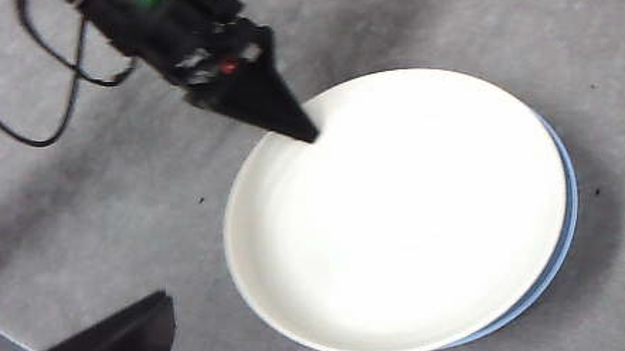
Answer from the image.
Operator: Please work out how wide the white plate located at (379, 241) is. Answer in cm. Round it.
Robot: 21
